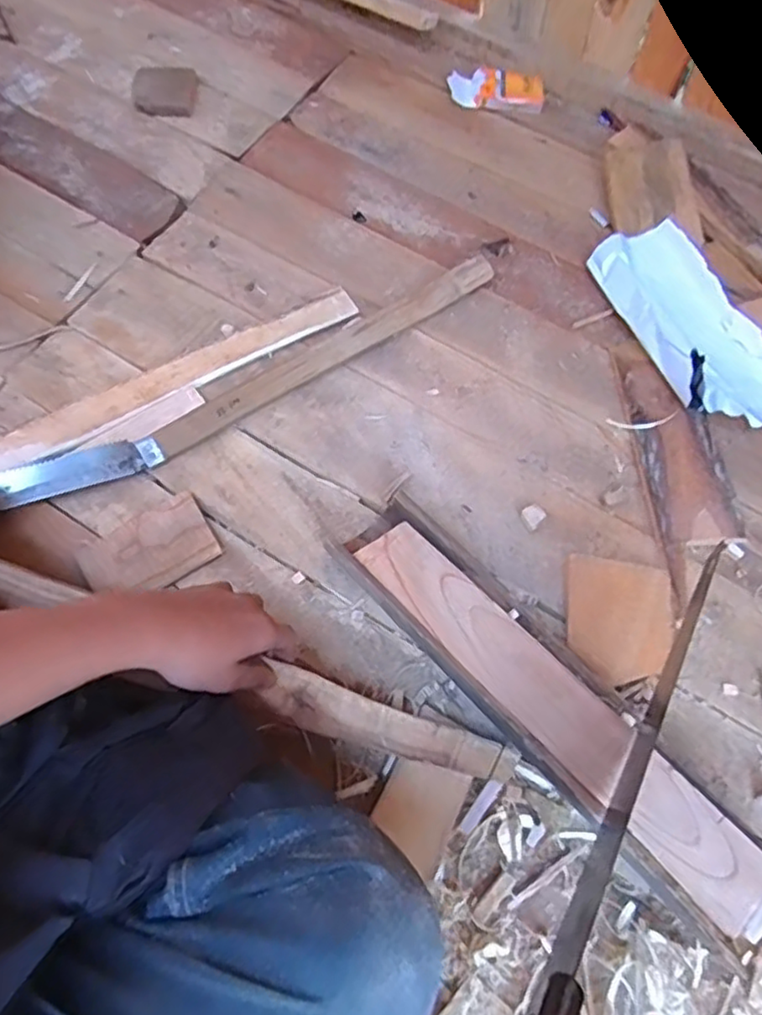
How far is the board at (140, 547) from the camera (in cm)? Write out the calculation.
Opposite edges: (89, 586), (205, 520)
Actual size ~ 12.5 cm
Size in pixels = sqrt((205 - 89)**2 + (586 - 520)**2) = 133 px
Focal length ~ 640 px
Depth = focal length * actual size / size in pixels = 640 * 12.5 / 133 = 60.2 cm
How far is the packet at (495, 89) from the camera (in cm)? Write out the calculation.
Opposite edges: (447, 86), (544, 91)
Actual size ~ 13.1 cm
Size in pixels = sqrt((544 - 447)**2 + (91 - 86)**2) = 97 px
Depth = focal length * actual size / size in pixels = 640 * 13.1 / 97 = 86.4 cm
